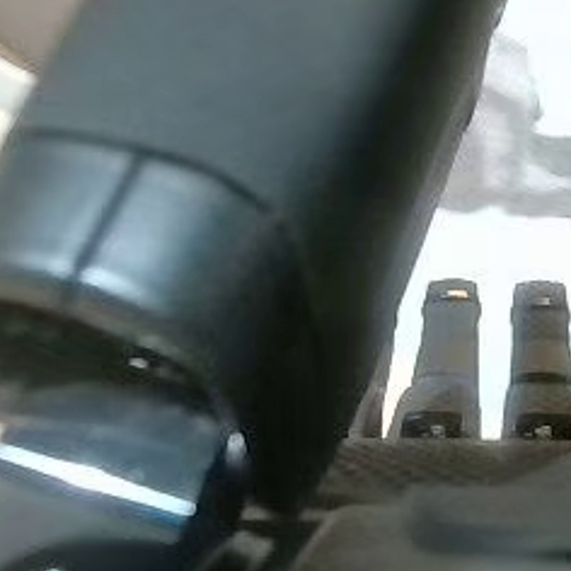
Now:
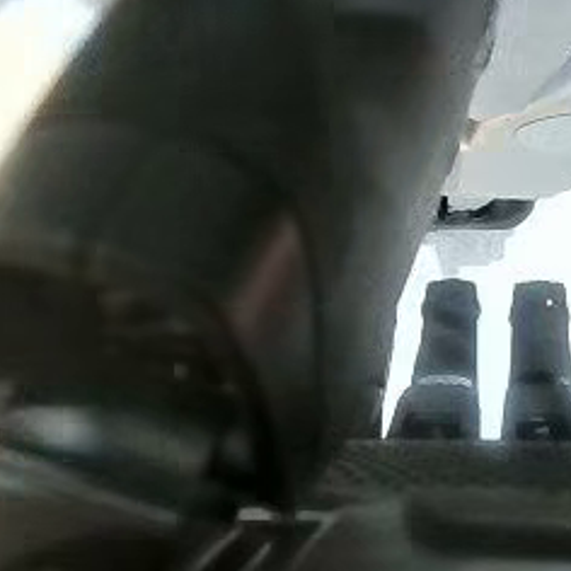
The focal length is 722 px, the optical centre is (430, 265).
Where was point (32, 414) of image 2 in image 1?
on the gripper
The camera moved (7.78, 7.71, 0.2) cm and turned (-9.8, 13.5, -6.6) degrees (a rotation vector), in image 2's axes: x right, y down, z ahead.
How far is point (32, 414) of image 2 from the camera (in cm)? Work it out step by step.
Match in image 1: it moves with the camera, so can't triangulate
Depth by eye: about 5.9 cm
